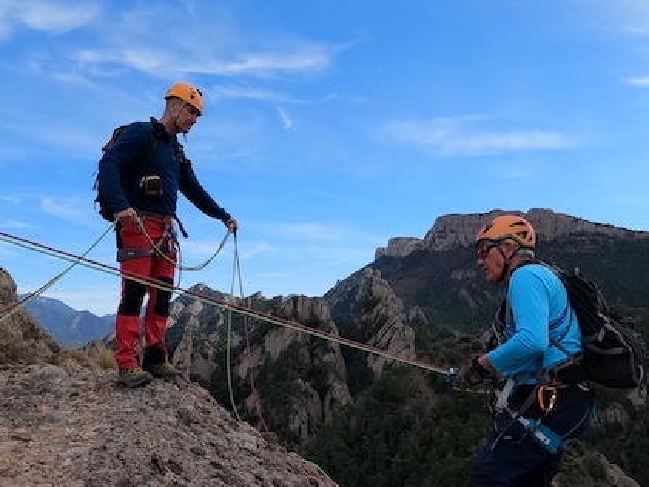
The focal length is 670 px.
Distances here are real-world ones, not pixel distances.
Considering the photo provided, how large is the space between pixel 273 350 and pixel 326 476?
65536mm

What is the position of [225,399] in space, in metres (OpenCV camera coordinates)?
(-8.49, 13.90, 57.84)

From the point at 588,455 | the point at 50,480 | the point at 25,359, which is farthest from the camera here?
the point at 588,455

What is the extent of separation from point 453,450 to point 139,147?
142 feet

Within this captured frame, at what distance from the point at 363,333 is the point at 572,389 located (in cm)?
6522

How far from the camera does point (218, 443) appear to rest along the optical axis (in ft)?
18.7

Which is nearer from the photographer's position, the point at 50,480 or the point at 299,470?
the point at 50,480

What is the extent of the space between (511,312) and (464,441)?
1736 inches

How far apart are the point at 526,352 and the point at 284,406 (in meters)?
61.5

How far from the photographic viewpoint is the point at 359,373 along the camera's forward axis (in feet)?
238

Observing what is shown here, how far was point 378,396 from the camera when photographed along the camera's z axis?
56.2 metres

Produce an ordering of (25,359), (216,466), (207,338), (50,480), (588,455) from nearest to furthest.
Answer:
(50,480), (216,466), (25,359), (588,455), (207,338)

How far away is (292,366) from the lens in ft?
226

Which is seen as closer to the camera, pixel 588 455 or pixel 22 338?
pixel 22 338

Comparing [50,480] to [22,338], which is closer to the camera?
[50,480]

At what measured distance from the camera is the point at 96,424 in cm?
534

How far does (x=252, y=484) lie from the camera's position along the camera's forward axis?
203 inches

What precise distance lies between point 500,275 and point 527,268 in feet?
1.43

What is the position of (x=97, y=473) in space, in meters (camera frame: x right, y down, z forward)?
(-1.49, 1.54, 4.38)

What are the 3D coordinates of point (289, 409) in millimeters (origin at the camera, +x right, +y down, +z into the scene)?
(-3297, 16206, 63375)

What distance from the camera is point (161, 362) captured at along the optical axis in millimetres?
6709

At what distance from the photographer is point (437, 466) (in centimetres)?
4303

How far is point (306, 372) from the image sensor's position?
228ft
